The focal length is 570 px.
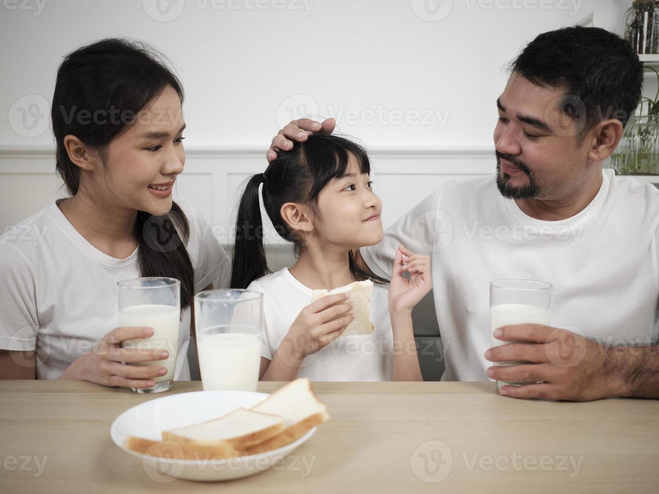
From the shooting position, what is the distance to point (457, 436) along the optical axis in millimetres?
871

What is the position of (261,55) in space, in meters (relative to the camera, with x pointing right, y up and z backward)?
(-0.40, 1.11, -3.34)

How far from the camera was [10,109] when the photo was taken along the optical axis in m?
3.41

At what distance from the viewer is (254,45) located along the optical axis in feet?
10.9

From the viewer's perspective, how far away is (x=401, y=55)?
3314 mm

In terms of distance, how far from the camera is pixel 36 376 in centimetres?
150

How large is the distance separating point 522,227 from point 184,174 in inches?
92.8

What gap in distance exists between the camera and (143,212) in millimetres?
1614

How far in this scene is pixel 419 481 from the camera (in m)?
0.75

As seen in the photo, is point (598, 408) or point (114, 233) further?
point (114, 233)

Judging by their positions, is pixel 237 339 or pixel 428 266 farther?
pixel 428 266

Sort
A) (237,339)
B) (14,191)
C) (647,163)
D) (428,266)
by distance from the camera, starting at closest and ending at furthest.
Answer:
(237,339), (428,266), (647,163), (14,191)

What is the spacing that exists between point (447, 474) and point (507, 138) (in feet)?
3.40

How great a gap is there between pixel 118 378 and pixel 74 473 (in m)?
0.28

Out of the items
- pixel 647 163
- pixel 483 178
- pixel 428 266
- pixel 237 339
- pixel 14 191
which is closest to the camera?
pixel 237 339

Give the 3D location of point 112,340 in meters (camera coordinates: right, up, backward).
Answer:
(-0.39, -0.17, -1.03)

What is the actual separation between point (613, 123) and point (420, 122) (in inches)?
74.5

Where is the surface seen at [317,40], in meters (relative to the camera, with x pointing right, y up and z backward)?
(-0.07, 1.20, -3.32)

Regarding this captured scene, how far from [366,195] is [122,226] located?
2.22 ft

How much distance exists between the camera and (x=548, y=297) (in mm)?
1023

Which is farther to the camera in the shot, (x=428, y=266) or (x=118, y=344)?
(x=428, y=266)

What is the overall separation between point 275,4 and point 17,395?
282 centimetres

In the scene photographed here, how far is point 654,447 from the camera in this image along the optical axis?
835mm
